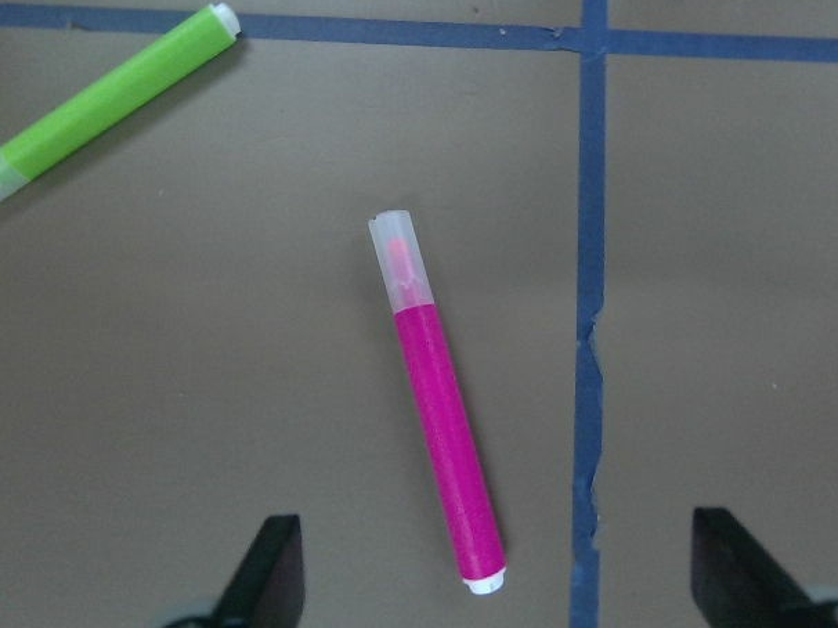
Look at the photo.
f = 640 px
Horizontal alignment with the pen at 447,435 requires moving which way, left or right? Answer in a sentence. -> To reach the pen at 447,435, the hand has to go left.
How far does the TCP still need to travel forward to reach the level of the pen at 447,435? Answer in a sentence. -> Along the gripper's pointing direction, the pen at 447,435 lies ahead of the fingertips by 5.9 cm.
